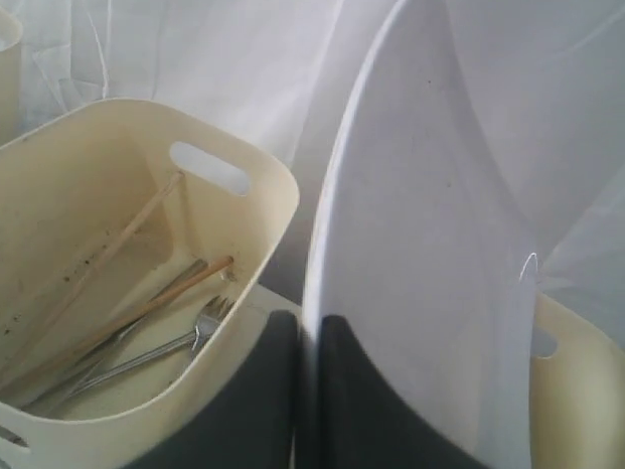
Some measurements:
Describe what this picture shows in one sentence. A dark gripper is in front of a large, curved white object, with cream bins around it, the left one holding a fork and long brown sticks, and a pale sheet behind.
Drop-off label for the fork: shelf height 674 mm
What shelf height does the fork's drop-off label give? 674 mm
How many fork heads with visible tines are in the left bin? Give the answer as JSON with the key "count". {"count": 1}
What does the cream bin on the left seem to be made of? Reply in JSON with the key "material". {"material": "plastic"}
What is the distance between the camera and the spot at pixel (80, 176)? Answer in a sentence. The distance between the lens and the spot at pixel (80, 176) is 389 millimetres.
